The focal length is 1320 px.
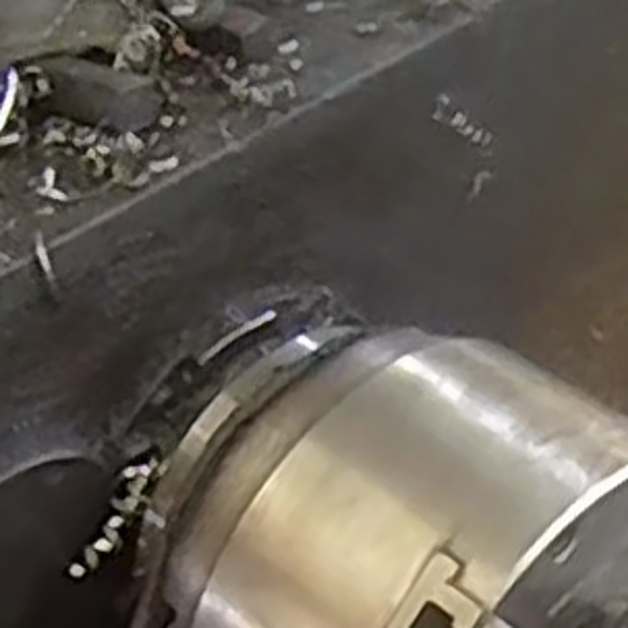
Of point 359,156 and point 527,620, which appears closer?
point 527,620

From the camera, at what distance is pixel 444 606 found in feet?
1.399

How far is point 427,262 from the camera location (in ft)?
2.084

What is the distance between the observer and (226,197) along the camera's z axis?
0.533 metres

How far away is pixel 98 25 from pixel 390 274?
17.7 cm

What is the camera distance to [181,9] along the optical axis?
55.9 cm

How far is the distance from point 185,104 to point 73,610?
8.33 inches

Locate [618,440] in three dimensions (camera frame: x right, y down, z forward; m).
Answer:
(0.110, 0.045, 0.477)

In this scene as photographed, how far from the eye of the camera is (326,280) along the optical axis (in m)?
0.594

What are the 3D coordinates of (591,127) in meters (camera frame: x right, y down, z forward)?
(0.146, -0.098, 0.685)

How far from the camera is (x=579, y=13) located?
2.094ft

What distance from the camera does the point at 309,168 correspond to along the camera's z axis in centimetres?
55.8

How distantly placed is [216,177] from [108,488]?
0.130 metres

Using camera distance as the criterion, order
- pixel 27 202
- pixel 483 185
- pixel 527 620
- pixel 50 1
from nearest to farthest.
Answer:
pixel 527 620 → pixel 27 202 → pixel 50 1 → pixel 483 185

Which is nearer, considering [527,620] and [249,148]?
[527,620]

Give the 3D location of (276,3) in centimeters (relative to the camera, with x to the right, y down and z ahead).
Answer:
(-1.7, -14.4, 60.2)

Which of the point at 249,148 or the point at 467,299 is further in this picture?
the point at 467,299

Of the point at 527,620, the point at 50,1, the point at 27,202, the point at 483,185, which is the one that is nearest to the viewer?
the point at 527,620

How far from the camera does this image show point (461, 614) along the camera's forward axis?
42.1 cm

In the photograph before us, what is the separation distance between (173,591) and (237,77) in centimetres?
20.9

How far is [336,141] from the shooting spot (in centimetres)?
56.2

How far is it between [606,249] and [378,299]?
19.3 centimetres

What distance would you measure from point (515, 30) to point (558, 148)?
0.083m
